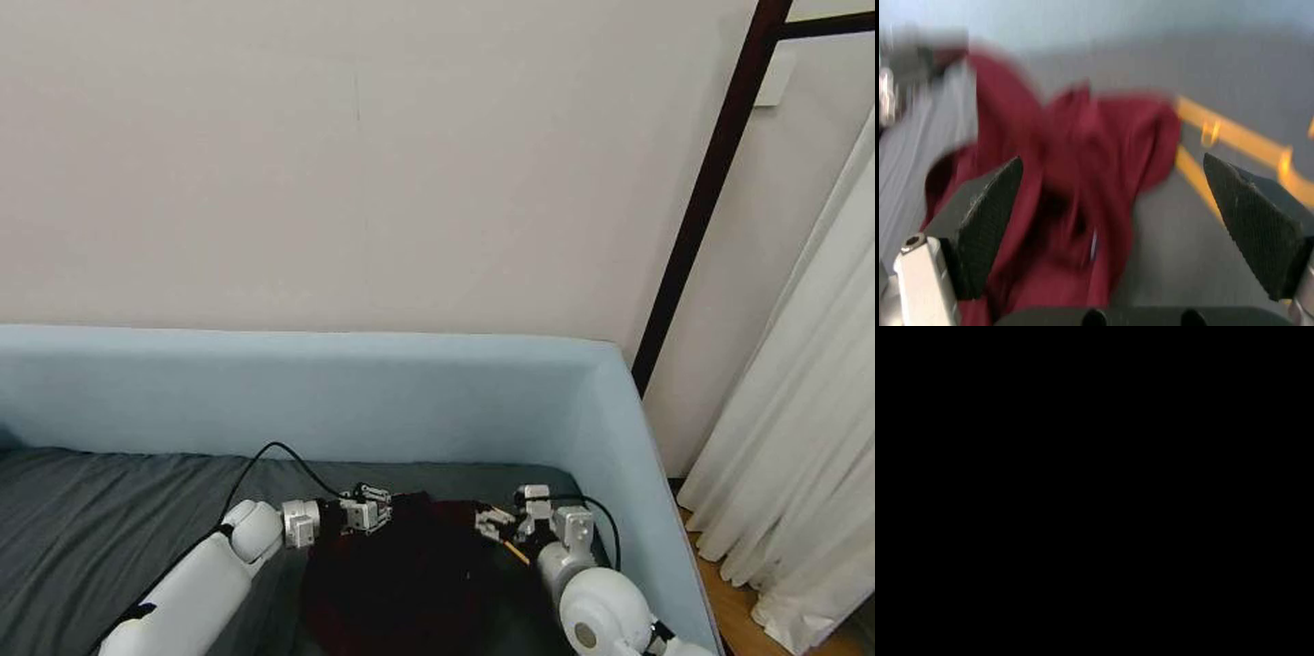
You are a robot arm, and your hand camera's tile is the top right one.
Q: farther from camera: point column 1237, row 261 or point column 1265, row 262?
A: point column 1237, row 261
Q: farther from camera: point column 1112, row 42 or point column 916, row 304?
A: point column 1112, row 42
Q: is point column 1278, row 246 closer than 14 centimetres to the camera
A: yes
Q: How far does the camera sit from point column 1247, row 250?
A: about 9.0 centimetres
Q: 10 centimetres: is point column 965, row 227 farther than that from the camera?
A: no
